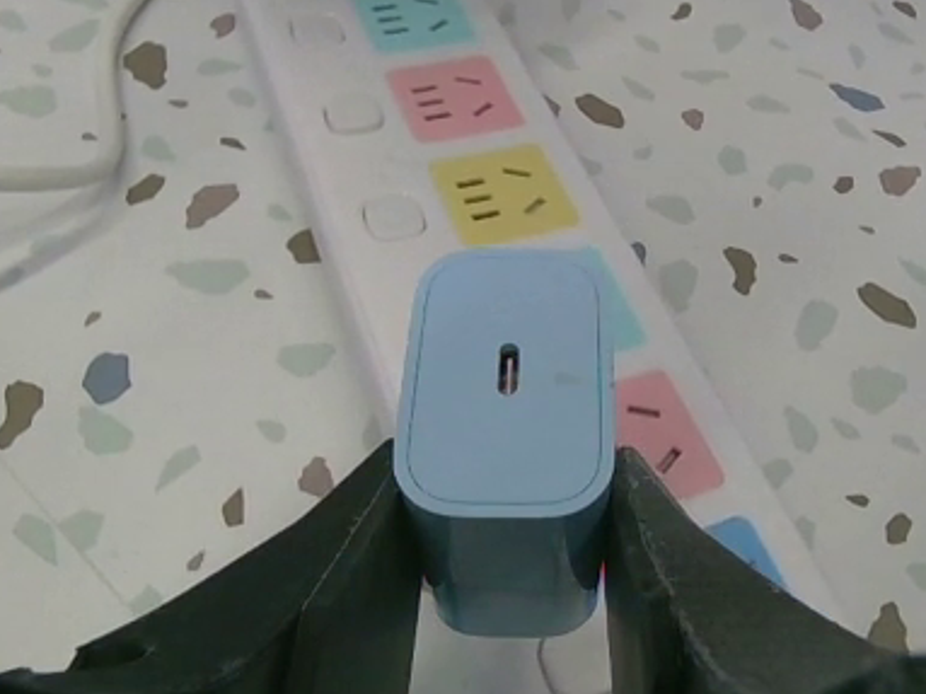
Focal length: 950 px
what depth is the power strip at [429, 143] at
27.1 centimeters

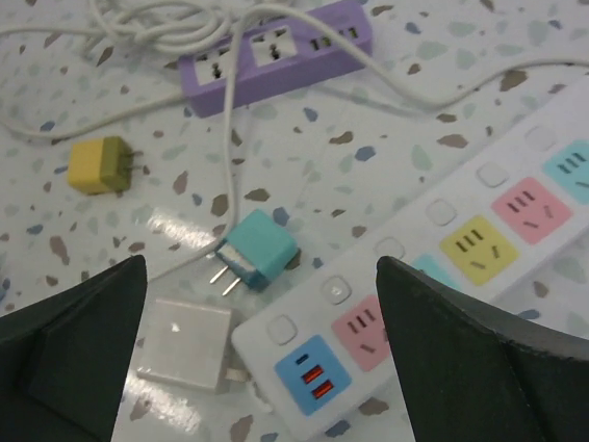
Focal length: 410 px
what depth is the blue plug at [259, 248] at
27.7 centimeters

